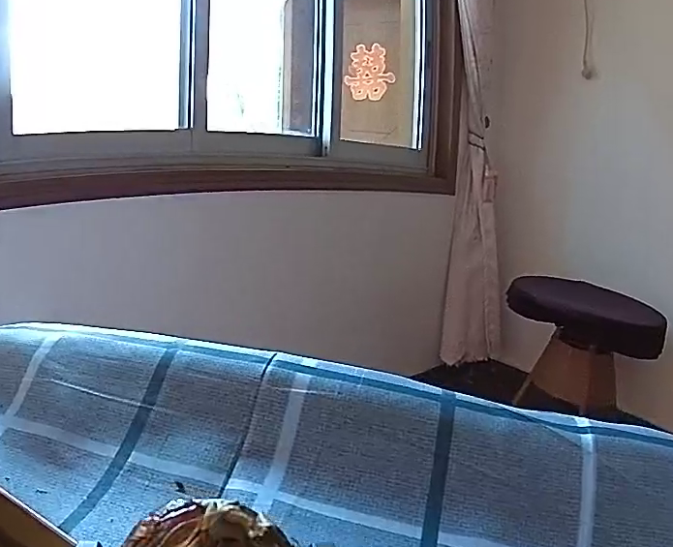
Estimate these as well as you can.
Of point [179, 241] and point [579, 546], nearest the camera position is point [579, 546].
Point [208, 325] lies at roughly 1.56 metres from the camera.
From the camera's viewpoint, the closer of point [169, 520] and point [171, 108] is point [169, 520].
Seen from the camera, point [448, 189] lies at a depth of 2.37 metres.
The camera is separated from point [21, 51] by 1.13 metres.
